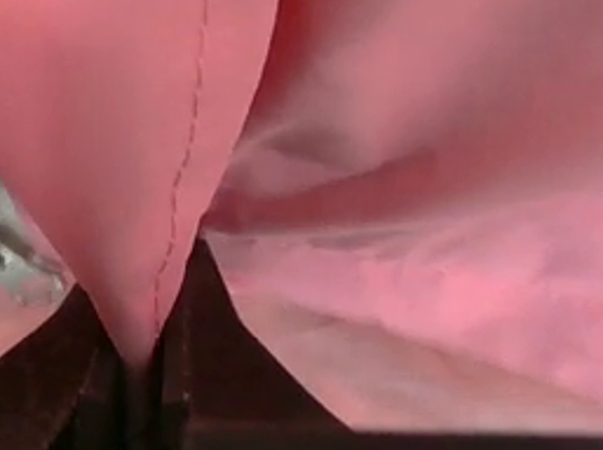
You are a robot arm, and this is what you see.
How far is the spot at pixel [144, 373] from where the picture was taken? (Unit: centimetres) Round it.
Around 10 cm.

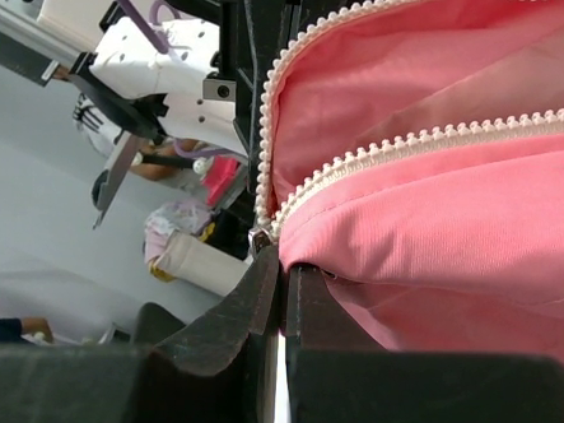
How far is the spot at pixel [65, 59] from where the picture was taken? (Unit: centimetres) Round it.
Around 79 cm.

